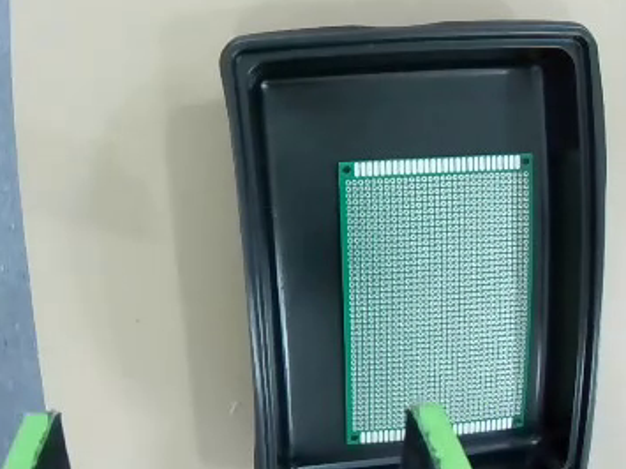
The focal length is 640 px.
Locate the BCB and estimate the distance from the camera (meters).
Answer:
(438, 298), 0.256 meters

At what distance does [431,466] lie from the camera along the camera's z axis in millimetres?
123

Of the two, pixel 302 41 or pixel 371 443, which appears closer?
pixel 302 41

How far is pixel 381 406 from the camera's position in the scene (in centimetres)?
26.2

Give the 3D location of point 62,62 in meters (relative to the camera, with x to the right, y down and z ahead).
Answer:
(-0.099, -0.069, 0.233)

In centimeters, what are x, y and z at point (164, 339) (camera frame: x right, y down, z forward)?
(-6.0, 4.3, 25.3)

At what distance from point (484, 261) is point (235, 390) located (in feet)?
0.38

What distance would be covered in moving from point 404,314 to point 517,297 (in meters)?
0.05

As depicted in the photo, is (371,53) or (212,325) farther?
(212,325)

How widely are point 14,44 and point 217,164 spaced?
0.322ft

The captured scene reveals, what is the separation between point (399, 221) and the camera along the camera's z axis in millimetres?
249

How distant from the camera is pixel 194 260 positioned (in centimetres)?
24.8

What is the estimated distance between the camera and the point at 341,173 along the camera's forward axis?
0.24 metres

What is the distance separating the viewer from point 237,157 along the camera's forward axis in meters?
0.21

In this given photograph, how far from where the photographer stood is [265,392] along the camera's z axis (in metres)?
0.23

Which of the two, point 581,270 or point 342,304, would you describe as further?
point 342,304

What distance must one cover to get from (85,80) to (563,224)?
0.20 metres

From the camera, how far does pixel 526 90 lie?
243mm
